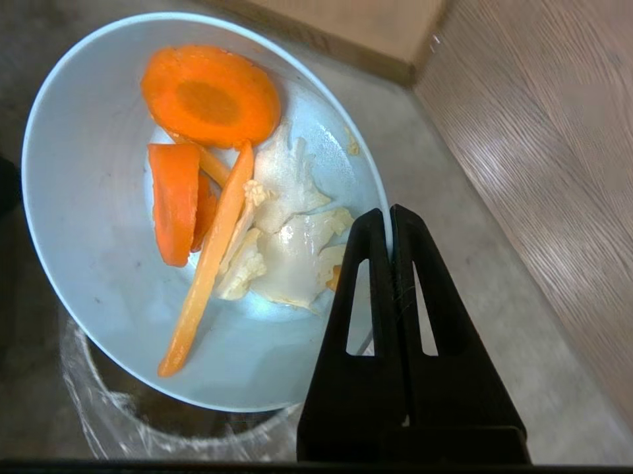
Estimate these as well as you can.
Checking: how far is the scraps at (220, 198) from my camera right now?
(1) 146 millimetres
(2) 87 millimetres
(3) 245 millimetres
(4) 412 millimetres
1
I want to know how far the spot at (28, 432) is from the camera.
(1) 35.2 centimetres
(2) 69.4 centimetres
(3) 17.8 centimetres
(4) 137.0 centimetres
2
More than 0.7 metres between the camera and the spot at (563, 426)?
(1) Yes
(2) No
2
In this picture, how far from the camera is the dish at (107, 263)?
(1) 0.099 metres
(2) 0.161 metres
2
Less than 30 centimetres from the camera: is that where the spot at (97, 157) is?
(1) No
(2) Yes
2
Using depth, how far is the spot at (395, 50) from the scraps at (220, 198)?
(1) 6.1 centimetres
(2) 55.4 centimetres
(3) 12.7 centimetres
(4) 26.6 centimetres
2
